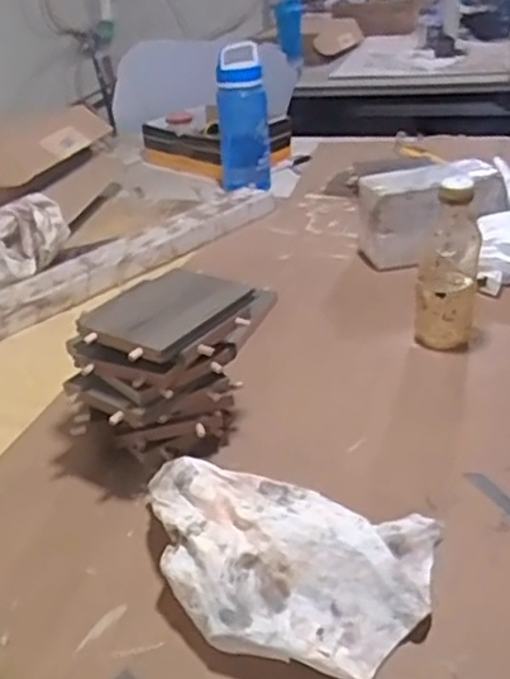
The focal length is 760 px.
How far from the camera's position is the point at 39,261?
1.296 meters

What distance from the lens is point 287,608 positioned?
593 millimetres

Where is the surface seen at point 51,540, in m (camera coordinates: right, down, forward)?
(-0.204, 0.201, 0.739)

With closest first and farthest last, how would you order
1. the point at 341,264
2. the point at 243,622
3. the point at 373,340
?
the point at 243,622
the point at 373,340
the point at 341,264

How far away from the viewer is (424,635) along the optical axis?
0.595 meters

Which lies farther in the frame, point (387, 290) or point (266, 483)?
point (387, 290)

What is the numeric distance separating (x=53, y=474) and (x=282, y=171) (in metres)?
1.220

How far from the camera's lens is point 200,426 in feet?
2.643

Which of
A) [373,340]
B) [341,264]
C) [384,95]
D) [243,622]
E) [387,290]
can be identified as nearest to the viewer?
[243,622]

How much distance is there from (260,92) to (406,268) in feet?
2.173

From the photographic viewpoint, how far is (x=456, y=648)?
1.932 ft

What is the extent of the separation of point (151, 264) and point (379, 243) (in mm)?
382

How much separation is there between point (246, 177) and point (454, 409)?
989mm

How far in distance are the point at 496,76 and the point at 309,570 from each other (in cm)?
234.4

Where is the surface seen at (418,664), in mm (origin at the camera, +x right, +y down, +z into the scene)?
(125, 249, 575)

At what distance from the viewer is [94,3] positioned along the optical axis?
7.267 feet

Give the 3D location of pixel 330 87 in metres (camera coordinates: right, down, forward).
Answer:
(0.268, -0.897, 2.745)

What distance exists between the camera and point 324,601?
0.600m

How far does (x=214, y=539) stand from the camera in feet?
2.065

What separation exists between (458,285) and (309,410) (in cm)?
25.5

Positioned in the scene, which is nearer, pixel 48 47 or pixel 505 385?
pixel 505 385

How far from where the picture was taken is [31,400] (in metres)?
0.957

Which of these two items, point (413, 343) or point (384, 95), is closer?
point (413, 343)
